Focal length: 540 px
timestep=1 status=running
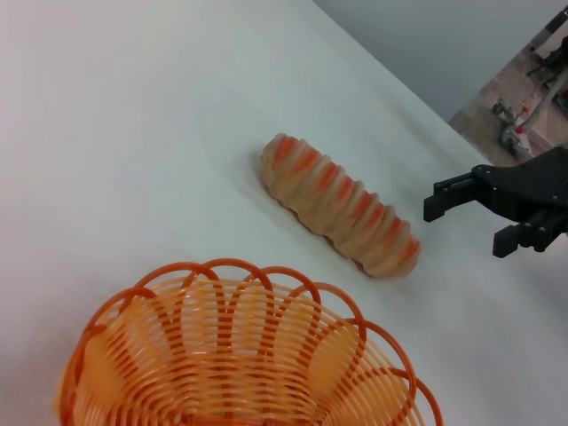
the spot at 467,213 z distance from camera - 0.583m.
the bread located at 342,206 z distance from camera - 0.374m.
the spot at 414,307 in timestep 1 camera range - 0.399m.
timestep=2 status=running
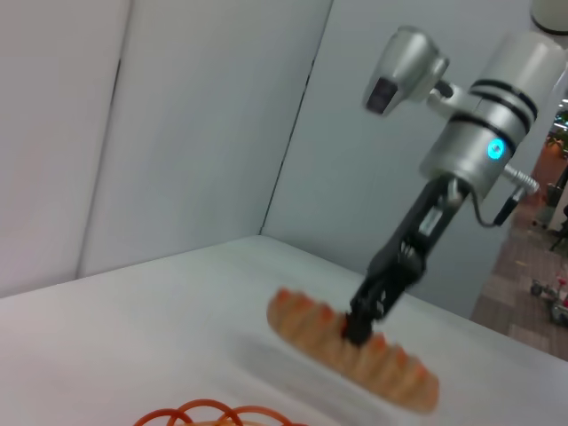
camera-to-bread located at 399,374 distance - 0.399m.
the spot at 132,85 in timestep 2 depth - 0.517m.
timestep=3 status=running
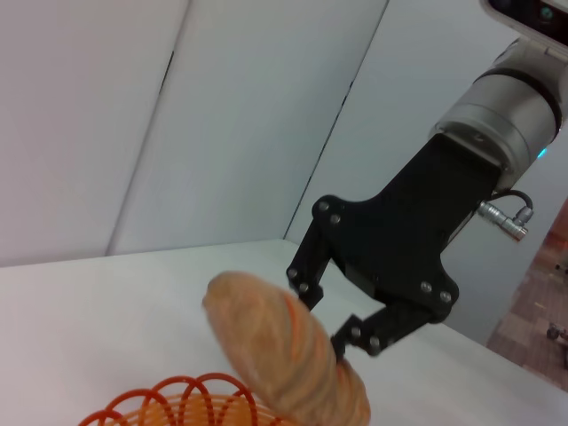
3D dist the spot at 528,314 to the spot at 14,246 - 3.226m.
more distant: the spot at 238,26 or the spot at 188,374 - The spot at 238,26.
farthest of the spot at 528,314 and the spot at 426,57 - The spot at 528,314.
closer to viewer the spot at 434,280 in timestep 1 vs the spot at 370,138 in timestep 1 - The spot at 434,280 in timestep 1.
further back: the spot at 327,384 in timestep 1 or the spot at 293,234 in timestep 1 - The spot at 293,234 in timestep 1.
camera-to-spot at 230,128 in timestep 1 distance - 0.419m.
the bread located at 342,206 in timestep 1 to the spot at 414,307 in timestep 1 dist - 0.095m.
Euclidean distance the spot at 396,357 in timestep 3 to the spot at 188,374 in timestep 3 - 0.275m.
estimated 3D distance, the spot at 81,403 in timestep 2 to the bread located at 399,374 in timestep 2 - 0.221m.
